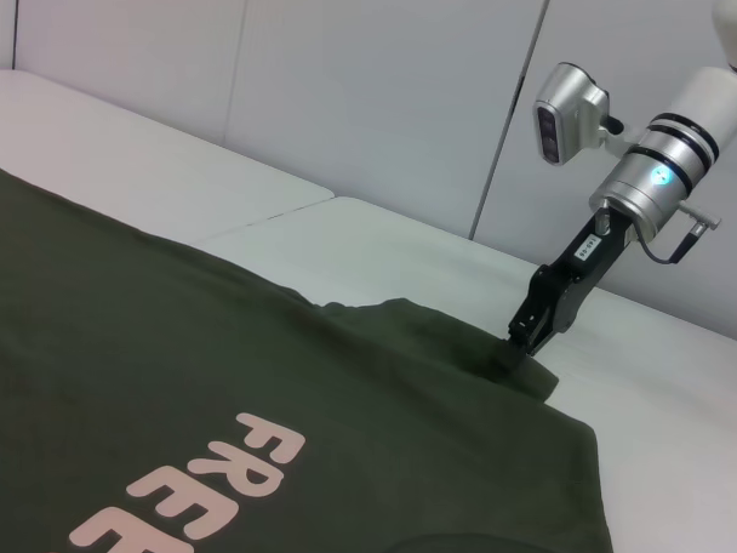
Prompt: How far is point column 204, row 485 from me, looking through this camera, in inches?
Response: That's 15.3 in.

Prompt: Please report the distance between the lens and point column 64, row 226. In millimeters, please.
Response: 645 mm.

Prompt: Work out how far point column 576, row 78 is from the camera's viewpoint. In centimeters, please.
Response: 57.1 cm, roughly.

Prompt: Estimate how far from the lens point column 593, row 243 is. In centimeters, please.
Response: It's about 55.7 cm away.

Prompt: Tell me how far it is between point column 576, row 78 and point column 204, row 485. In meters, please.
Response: They're about 0.402 m apart.

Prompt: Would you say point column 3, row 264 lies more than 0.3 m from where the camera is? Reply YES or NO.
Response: YES

